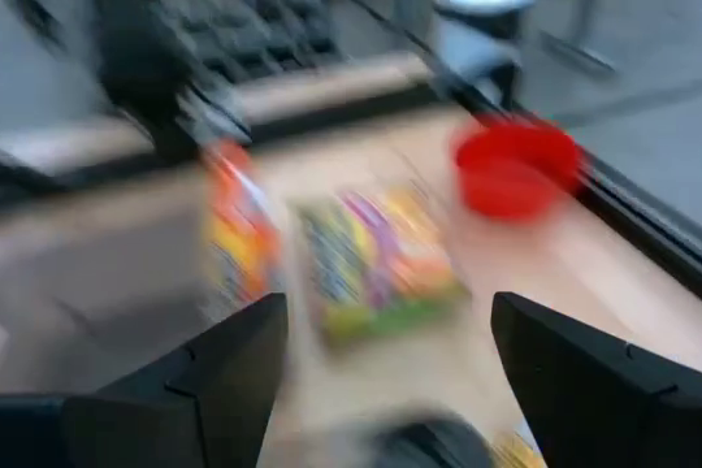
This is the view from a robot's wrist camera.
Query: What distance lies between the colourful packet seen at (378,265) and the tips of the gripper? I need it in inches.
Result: 7.9 inches.
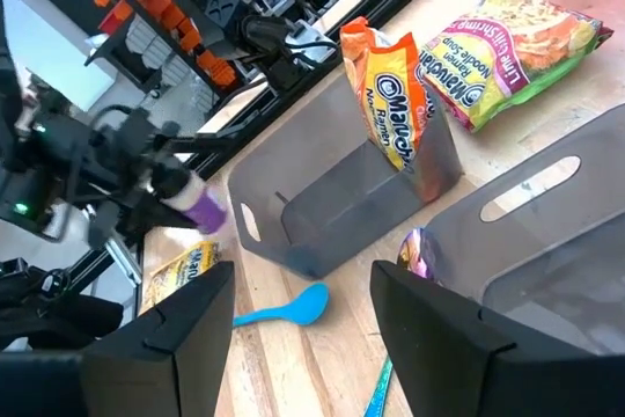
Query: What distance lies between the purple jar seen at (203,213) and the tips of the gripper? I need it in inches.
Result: 13.9 inches.
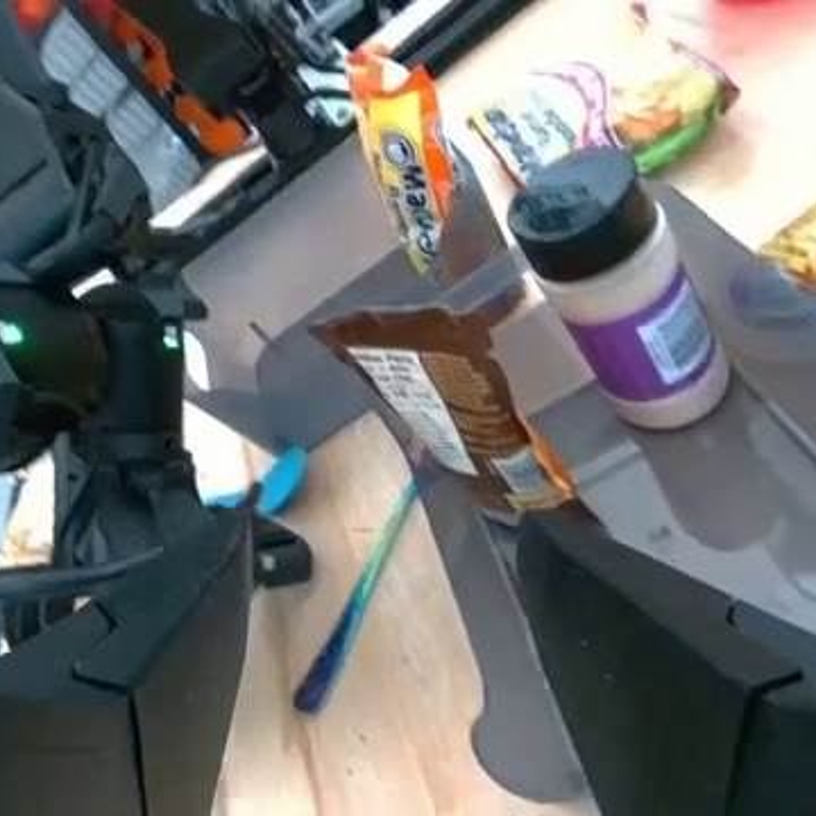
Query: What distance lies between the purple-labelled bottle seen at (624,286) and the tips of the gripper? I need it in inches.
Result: 6.9 inches.
